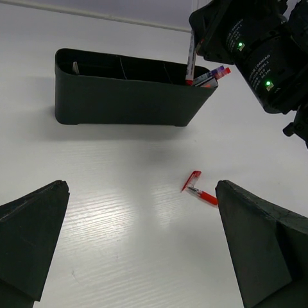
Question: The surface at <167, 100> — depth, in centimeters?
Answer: 38.6 cm

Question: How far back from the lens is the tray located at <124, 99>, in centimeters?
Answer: 35.7 cm

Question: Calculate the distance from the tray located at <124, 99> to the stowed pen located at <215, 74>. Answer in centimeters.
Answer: 15.3 cm

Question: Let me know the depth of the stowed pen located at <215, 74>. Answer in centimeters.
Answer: 39.8 cm

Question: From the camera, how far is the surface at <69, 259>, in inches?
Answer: 10.8 in

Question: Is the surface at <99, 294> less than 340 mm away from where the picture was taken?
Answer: yep

